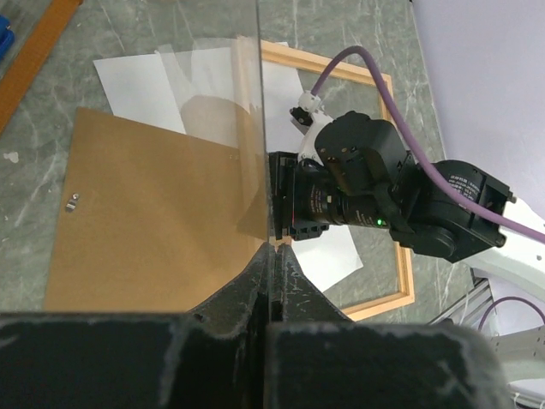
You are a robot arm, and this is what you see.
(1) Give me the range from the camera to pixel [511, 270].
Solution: 31.3 cm
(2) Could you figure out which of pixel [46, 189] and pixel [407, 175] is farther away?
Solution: pixel [46, 189]
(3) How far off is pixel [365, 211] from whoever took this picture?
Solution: 35.9 cm
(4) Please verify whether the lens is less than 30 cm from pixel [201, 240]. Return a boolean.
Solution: false
